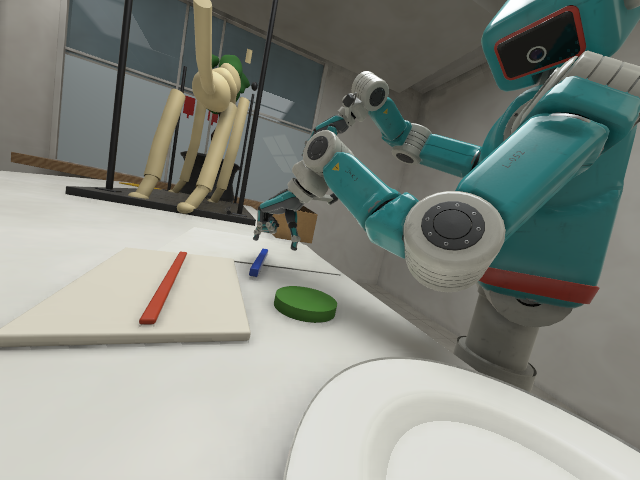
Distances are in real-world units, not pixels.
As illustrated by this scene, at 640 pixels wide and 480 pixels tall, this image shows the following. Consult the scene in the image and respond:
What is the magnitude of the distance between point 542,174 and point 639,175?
2.355 m

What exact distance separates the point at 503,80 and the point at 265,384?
572 mm

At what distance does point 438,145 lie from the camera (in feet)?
1.928

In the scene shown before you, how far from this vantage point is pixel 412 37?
2.342 m

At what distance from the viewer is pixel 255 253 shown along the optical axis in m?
0.474

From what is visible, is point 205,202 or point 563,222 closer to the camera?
point 563,222

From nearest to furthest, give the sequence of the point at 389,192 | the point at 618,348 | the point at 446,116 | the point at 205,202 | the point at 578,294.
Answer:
the point at 389,192 < the point at 578,294 < the point at 205,202 < the point at 618,348 < the point at 446,116

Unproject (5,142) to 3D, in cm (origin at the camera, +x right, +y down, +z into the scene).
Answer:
(-292.9, -90.8, 227.9)

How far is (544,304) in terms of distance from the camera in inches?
13.76

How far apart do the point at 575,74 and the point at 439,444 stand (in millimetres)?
346

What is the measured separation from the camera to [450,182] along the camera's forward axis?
2.958 meters

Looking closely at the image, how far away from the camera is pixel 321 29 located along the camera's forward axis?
2.487 meters

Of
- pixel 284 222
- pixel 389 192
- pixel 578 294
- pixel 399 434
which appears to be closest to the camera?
pixel 399 434

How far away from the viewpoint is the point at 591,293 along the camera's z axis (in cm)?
31.9

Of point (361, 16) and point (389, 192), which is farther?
point (361, 16)

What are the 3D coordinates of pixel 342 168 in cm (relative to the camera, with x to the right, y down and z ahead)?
(2.8, -9.0, 30.8)

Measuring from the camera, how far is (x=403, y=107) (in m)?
3.591

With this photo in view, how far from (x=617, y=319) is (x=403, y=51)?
2866mm

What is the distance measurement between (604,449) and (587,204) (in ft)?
1.036

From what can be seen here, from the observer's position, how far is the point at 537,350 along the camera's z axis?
76.42 inches

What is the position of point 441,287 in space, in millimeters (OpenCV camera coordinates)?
(123, 48, 248)

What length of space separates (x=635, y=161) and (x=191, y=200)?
105.22 inches

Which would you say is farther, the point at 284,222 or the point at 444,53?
the point at 444,53
